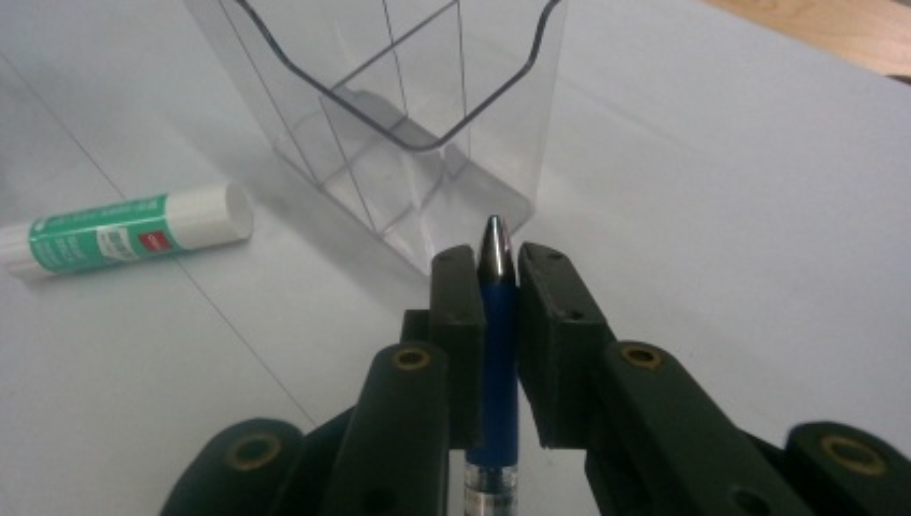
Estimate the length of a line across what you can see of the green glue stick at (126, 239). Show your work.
True span ≈ 2.4 cm
Opposite edges: (119, 205), (131, 262)
Apparent span = √((131 - 119)² + (262 - 205)²) = 58 px
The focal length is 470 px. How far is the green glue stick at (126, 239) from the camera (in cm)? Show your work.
Depth = focal length · true span / apparent span = 470 · 2.4 / 58 = 19.4 cm
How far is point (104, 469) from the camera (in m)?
0.167
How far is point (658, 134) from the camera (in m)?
0.223
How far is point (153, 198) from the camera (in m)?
0.194
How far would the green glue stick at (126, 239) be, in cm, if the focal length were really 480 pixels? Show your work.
Depth = focal length · true span / apparent span = 480 · 2.4 / 58 = 19.9 cm
